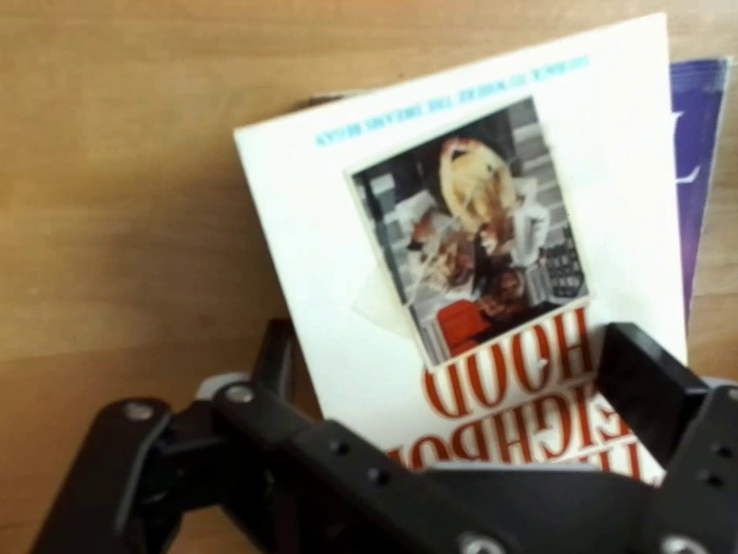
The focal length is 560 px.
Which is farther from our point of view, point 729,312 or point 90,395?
point 729,312

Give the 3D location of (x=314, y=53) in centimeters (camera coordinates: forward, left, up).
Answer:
(16.8, 1.6, 6.7)

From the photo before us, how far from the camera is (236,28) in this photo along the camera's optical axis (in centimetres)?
16.2

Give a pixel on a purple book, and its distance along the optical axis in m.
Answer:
(699, 166), 0.163 m

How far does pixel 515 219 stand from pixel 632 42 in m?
0.049

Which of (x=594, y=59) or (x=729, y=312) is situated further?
(x=729, y=312)

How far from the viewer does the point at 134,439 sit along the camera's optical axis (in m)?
0.097

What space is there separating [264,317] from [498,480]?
0.115 meters

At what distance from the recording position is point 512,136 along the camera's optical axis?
0.455 feet

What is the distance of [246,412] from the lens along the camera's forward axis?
10.8 centimetres

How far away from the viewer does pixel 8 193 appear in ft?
0.543

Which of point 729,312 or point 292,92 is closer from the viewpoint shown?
point 292,92

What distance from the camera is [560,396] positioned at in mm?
161

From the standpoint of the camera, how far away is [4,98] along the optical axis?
157 mm

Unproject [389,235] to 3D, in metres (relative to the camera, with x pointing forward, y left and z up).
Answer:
(0.140, -0.005, 0.010)

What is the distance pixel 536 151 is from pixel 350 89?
63mm

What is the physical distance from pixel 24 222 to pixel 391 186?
0.116 meters

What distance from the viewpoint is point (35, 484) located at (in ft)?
0.647
